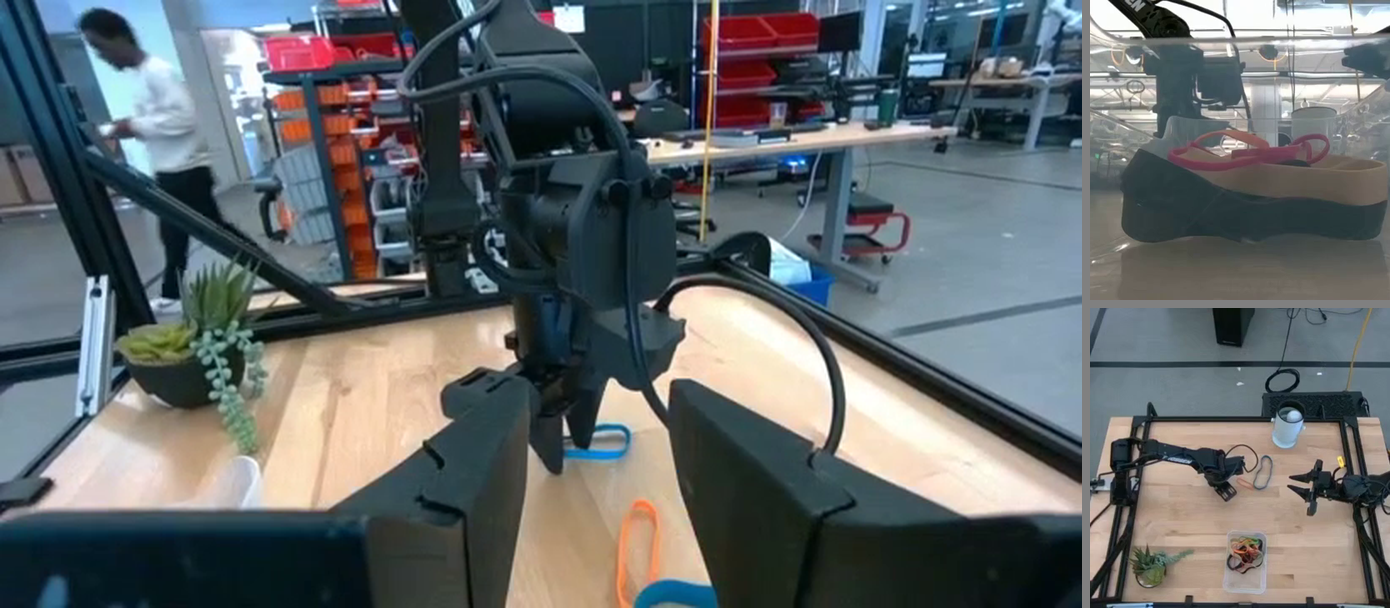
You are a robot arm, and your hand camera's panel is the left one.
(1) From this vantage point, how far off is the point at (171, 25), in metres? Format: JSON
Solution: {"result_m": 4.20}
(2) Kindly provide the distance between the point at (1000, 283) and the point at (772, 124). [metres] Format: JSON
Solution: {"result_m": 1.32}
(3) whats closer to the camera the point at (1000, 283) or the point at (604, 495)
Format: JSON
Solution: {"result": "point at (604, 495)"}
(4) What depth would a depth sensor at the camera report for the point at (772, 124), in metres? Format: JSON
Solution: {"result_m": 2.69}
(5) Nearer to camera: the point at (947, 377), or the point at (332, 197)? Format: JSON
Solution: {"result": "point at (947, 377)"}
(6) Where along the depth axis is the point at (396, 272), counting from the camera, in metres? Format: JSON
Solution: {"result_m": 2.20}
